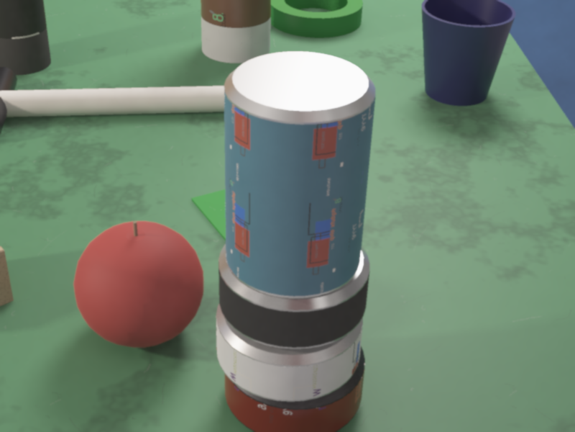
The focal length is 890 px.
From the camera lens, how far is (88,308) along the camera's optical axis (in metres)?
0.551

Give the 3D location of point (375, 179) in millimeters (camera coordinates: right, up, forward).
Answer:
(76, 31, 771)

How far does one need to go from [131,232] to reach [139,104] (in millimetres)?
307

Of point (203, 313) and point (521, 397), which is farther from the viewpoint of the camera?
point (203, 313)

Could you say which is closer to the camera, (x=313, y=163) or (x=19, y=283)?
(x=313, y=163)

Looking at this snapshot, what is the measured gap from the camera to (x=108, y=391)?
1.811ft

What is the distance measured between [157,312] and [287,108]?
0.193 metres

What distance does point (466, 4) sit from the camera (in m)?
0.909

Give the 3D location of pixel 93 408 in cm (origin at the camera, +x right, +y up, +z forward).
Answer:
(-11.7, -11.7, 54.0)

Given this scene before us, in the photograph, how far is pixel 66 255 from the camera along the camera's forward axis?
667 mm

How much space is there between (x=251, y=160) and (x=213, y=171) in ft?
1.162

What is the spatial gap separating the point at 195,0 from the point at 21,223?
50.8 centimetres

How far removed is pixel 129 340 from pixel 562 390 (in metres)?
0.275

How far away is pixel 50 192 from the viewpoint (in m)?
0.738

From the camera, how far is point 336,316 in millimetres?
475

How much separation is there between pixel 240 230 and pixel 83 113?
438 millimetres

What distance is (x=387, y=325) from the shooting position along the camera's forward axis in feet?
2.007

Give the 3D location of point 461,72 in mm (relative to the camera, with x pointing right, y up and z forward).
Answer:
(170, 140, 866)

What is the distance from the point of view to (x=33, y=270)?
2.135 feet

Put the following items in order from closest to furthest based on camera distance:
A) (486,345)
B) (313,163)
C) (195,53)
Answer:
1. (313,163)
2. (486,345)
3. (195,53)

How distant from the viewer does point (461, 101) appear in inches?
35.01

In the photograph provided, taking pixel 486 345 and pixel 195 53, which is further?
pixel 195 53

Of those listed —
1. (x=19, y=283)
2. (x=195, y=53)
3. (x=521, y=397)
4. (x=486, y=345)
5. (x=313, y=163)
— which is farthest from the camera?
(x=195, y=53)
